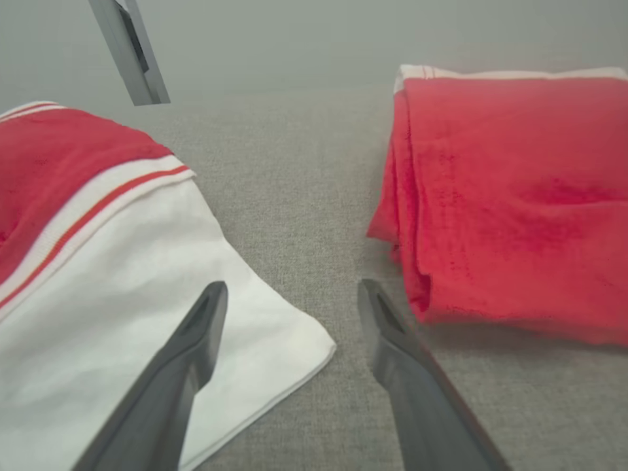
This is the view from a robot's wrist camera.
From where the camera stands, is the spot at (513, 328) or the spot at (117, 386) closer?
Out of the spot at (513, 328) and the spot at (117, 386), closest to the camera is the spot at (117, 386).
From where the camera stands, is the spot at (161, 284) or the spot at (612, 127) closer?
Out of the spot at (161, 284) and the spot at (612, 127), closest to the camera is the spot at (161, 284).
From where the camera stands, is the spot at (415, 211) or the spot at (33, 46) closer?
Out of the spot at (415, 211) and the spot at (33, 46), closest to the camera is the spot at (415, 211).
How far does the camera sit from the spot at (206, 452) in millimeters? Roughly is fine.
Looking through the camera, the spot at (206, 452) is about 100 millimetres away.
